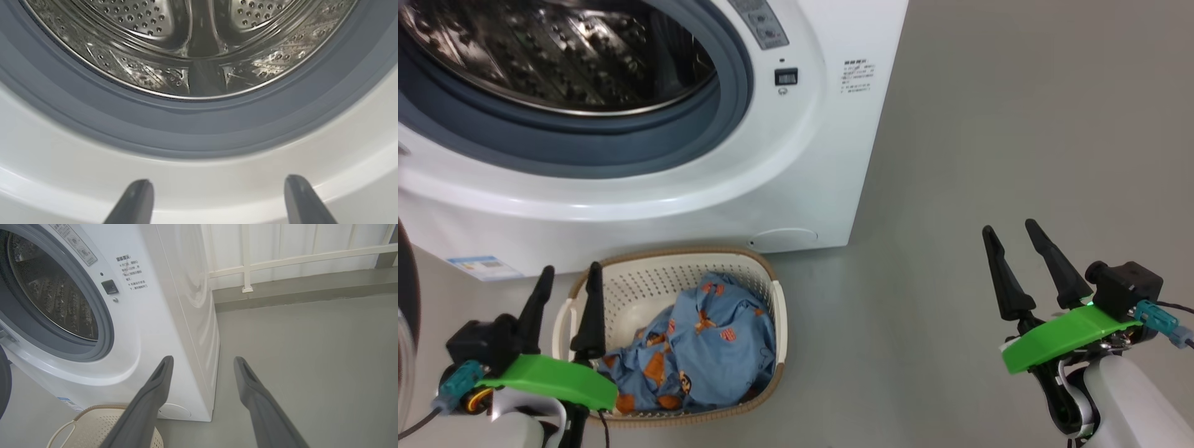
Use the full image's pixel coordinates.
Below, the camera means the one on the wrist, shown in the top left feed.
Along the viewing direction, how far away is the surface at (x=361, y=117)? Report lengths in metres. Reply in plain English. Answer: Along the camera's viewing axis, the surface at (x=361, y=117) is 0.276 metres out.
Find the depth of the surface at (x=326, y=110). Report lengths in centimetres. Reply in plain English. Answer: From where the picture was taken, the surface at (x=326, y=110) is about 26.9 centimetres away.
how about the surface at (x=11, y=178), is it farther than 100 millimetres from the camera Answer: yes
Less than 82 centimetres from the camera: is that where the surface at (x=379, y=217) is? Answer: yes
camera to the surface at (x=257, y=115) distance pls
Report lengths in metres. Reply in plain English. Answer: From the lens, the surface at (x=257, y=115) is about 0.286 metres away.
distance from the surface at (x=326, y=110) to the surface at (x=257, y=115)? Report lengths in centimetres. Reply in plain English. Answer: The surface at (x=326, y=110) and the surface at (x=257, y=115) sit about 5.7 centimetres from each other.
